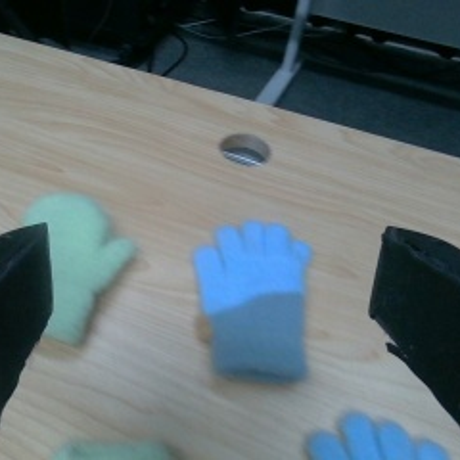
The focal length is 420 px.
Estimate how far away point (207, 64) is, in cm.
169.5
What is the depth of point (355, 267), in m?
0.32
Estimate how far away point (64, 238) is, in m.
0.30
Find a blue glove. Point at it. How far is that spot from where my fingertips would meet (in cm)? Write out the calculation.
Where the fingertips would meet: pixel (202, 254), depth: about 11.2 cm
Blue glove: pixel (250, 269), depth: about 30.1 cm
Forward = object depth - fingertip depth = 30.1 - 11.2 = 18.9 cm
Right of the fingertips: about 4.9 cm
Down from the fingertips: about 2.2 cm
Total distance = sqrt(forward^2 + right^2 + down^2) = sqrt(18.9^2 + 4.9^2 + 2.2^2) = 19.6 cm
